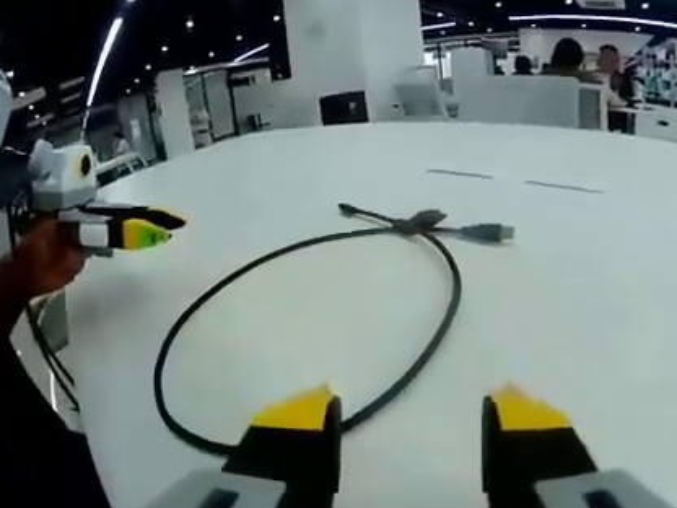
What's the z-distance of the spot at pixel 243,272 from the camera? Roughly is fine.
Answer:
Around 13 in.
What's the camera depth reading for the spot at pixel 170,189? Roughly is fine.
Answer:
Around 34 in.
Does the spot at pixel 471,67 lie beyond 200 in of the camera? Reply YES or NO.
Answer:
NO.
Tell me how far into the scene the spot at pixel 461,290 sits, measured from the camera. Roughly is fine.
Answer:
Around 10 in.
